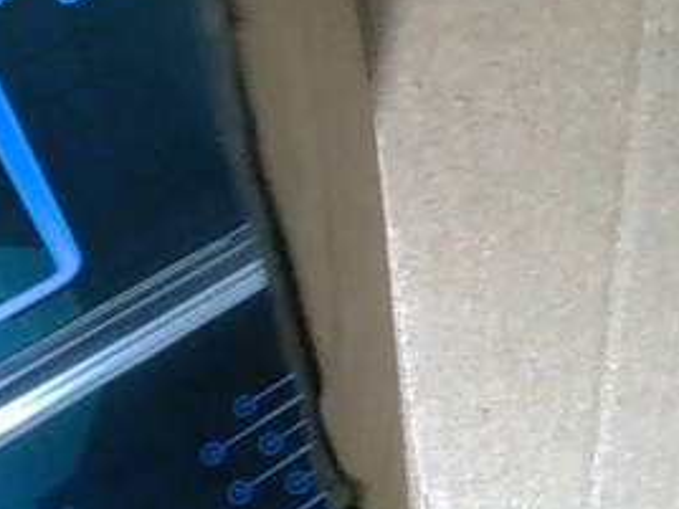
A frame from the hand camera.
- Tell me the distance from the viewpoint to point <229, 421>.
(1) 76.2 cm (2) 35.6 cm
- 1
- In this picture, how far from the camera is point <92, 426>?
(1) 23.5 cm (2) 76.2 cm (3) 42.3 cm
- 2
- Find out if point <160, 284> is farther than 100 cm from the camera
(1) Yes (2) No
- 2
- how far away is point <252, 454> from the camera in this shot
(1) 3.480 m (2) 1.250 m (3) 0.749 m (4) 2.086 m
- 3
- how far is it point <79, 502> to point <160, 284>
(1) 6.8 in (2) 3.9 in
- 1
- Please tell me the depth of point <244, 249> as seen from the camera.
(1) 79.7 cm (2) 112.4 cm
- 1
